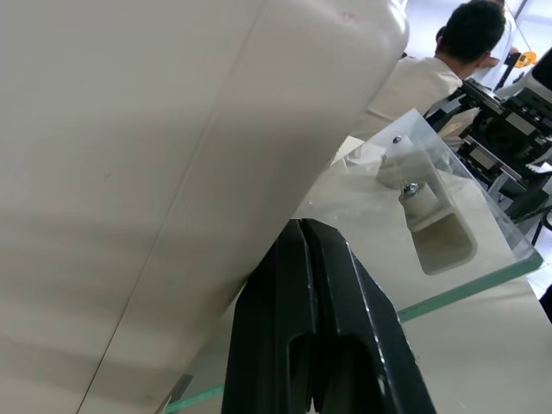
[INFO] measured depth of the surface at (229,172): 6 cm
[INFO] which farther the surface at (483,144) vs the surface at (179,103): the surface at (483,144)
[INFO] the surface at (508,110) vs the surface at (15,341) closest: the surface at (15,341)
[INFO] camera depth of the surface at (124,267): 7 cm
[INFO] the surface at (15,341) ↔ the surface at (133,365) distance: 3 cm
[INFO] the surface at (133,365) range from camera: 9 cm
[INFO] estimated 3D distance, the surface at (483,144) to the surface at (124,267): 23 cm
